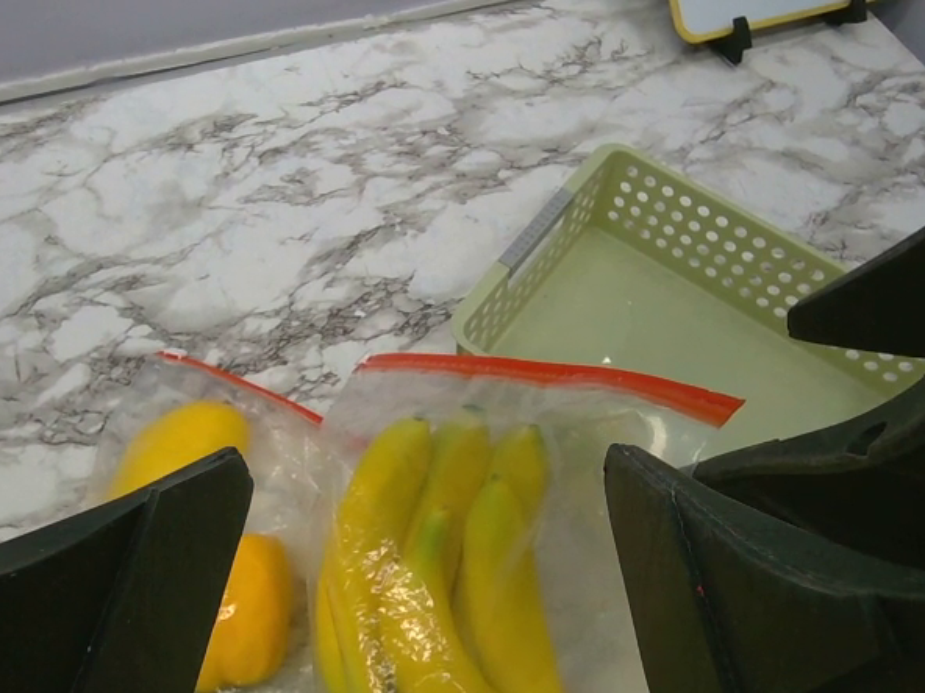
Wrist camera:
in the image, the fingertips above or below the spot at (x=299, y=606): Above
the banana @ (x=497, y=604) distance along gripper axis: 2 cm
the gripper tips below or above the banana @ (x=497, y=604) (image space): Above
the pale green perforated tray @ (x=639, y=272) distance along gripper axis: 30 cm
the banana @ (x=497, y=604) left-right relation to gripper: Right
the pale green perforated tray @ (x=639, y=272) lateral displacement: 16 cm to the right
